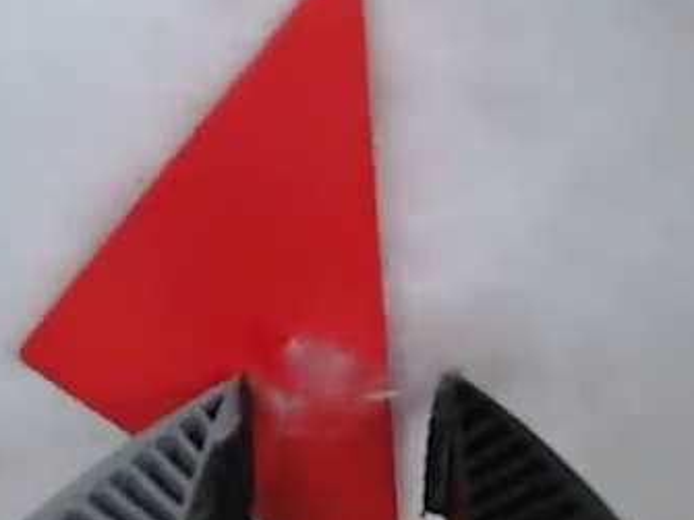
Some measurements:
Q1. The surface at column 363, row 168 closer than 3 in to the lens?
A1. No.

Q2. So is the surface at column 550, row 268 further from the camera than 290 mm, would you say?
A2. No.

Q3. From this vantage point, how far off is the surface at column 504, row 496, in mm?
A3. 103

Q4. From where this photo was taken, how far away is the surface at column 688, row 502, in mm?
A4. 141

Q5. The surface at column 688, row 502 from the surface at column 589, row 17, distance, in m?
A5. 0.074

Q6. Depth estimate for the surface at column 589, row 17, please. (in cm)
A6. 11.2

